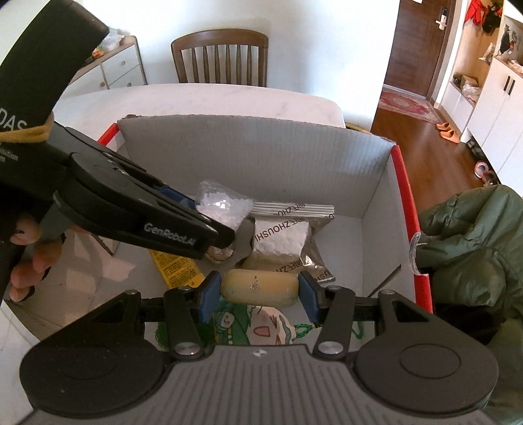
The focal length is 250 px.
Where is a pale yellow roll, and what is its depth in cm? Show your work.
Location: (264, 288)
Edge pixels: (258, 305), (261, 270)
Size in pixels = sqrt((261 - 258)**2 + (305 - 270)**2) = 35 px
Physical size ~ 2.1 cm
Distance = focal length * physical size / size in pixels = 250 * 2.1 / 35 = 15.0 cm
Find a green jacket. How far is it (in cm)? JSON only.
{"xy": [465, 270], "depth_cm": 34.9}
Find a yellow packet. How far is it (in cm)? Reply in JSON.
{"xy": [178, 270], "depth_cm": 19.9}
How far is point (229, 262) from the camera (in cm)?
22.7
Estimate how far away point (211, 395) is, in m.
0.04
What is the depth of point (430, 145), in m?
1.61
